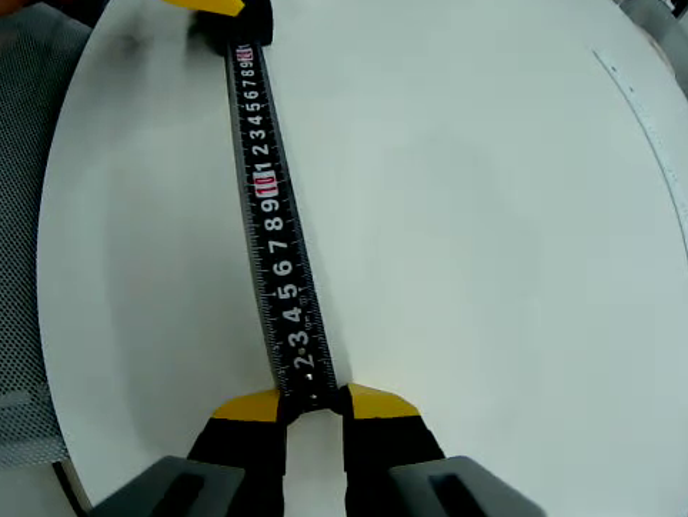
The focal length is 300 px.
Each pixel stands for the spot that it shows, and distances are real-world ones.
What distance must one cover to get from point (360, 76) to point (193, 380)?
0.638 feet

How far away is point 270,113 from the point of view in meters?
0.139

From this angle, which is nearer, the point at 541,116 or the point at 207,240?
the point at 207,240

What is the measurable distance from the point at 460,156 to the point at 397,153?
3.7cm

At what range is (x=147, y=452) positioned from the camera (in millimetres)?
113

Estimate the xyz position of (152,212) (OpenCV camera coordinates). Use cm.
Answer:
(-10.3, -2.5, 13.8)

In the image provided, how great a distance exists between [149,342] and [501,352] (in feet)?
0.589

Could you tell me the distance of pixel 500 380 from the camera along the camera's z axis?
0.436 ft

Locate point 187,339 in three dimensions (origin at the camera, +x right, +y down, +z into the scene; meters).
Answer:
(-0.074, 0.040, 0.128)

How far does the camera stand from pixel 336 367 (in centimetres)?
13.0

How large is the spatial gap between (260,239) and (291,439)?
0.308 ft

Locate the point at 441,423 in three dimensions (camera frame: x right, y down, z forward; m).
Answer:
(0.049, 0.081, 0.127)

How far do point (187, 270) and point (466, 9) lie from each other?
308 mm

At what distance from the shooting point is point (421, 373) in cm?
13.2

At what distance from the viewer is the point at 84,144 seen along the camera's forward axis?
14.4 centimetres

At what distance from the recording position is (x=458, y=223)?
147 mm

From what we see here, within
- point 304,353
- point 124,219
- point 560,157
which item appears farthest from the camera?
point 560,157

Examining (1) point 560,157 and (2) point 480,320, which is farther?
(1) point 560,157

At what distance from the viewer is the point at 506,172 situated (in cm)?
15.5

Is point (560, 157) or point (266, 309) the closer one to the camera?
point (266, 309)

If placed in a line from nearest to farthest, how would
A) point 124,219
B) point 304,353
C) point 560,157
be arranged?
point 304,353 < point 124,219 < point 560,157

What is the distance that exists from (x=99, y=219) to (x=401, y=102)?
19.5 cm

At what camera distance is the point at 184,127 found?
14.9 cm
